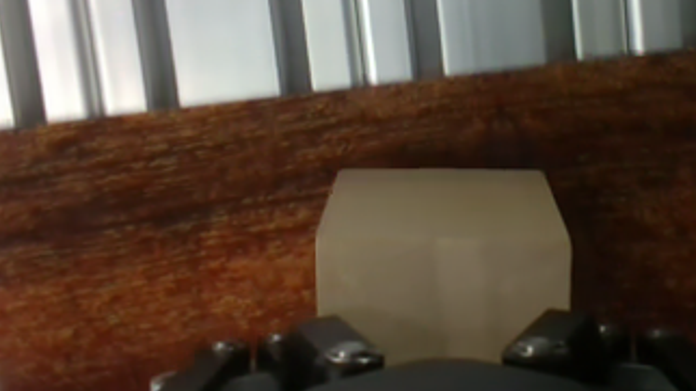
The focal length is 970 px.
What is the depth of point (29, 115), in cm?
29.4
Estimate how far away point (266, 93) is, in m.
0.29
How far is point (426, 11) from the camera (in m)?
0.29
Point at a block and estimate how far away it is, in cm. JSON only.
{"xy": [442, 240], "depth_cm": 19.3}
